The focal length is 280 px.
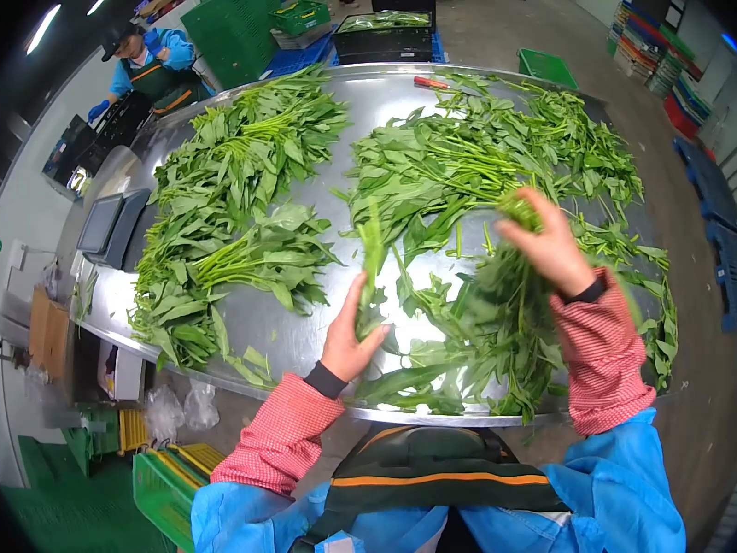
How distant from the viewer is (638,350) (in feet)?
0.634

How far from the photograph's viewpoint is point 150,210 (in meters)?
0.859

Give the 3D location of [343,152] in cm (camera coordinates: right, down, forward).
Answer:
(-7.0, -34.1, 72.1)

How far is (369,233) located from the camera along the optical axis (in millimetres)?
347

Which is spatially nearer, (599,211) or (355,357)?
(355,357)

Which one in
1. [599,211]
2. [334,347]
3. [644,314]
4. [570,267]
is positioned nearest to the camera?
[570,267]

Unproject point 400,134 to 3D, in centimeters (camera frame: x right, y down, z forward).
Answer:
(8.0, -36.6, 65.8)

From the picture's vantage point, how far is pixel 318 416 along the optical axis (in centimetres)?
31.6

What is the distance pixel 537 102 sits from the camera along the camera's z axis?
2.155 feet

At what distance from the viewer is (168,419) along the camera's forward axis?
1.388m

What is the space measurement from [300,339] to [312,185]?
39.6 cm

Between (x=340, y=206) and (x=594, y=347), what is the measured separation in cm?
58.3

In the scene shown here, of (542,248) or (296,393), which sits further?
(296,393)

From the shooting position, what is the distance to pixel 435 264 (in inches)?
22.90

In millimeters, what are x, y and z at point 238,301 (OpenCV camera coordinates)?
(-311, 58, 623)

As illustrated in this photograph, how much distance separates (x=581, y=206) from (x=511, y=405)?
1.788 ft

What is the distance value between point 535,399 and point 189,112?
1909 millimetres

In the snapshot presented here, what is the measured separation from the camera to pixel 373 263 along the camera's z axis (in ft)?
1.157

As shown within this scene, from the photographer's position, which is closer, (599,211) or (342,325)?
(342,325)

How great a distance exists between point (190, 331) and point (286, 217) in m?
0.357

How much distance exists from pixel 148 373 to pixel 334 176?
181.3 centimetres

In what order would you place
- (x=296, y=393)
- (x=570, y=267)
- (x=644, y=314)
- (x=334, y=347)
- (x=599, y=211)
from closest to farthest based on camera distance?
(x=570, y=267)
(x=296, y=393)
(x=334, y=347)
(x=644, y=314)
(x=599, y=211)

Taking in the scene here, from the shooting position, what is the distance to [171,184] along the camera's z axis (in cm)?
70.3
